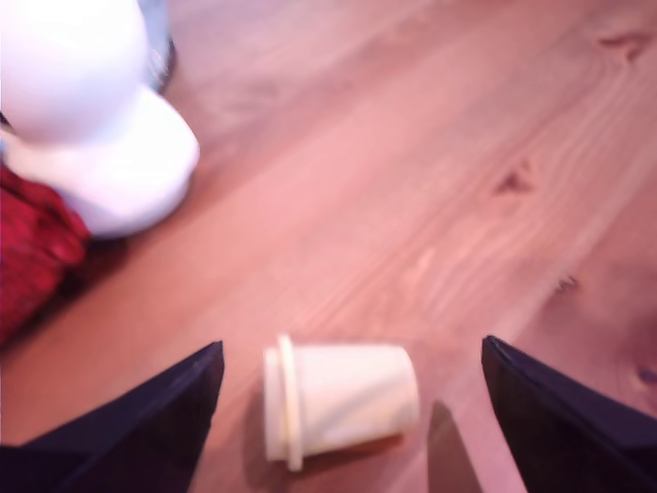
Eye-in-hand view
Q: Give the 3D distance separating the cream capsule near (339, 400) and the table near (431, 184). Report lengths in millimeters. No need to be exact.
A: 120
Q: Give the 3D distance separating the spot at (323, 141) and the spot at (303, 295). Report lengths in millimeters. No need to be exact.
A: 97
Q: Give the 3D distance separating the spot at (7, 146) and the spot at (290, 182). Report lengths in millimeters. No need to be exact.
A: 118
